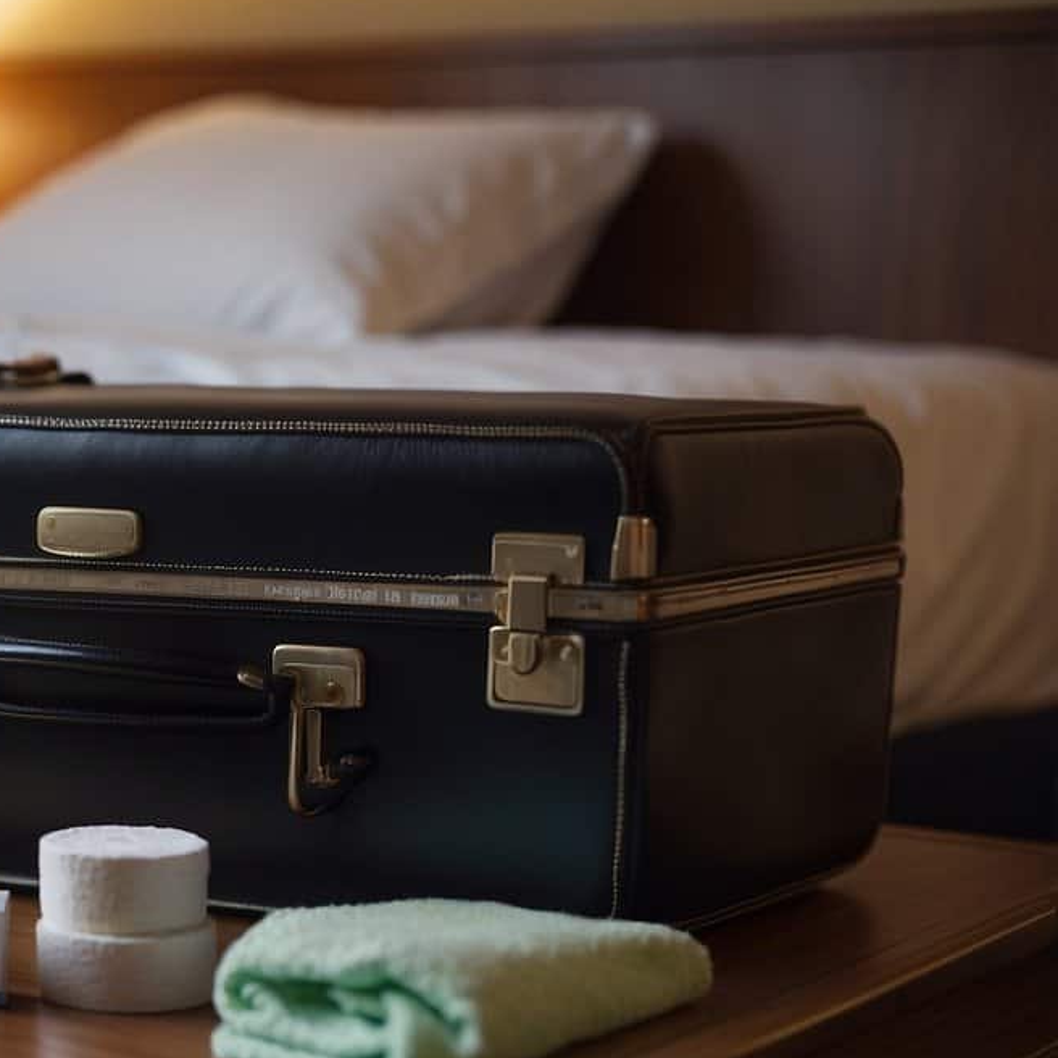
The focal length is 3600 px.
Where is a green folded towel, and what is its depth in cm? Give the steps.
Position in the image: (439, 991)
Opposite edges: (215, 1007), (708, 968)
Apparent size = √((708 − 215)² + (1007 − 968)²) = 495 px
True size ≈ 17.6 cm
Depth = focal length × true size / apparent size = 3600 × 17.6 / 495 = 128.0 cm
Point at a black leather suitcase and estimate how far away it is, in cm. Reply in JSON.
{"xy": [307, 629], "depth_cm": 148.2}
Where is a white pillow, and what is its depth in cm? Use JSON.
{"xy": [312, 220], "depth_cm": 284.1}
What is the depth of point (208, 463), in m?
1.495
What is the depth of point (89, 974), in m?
1.357
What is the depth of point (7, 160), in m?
3.773
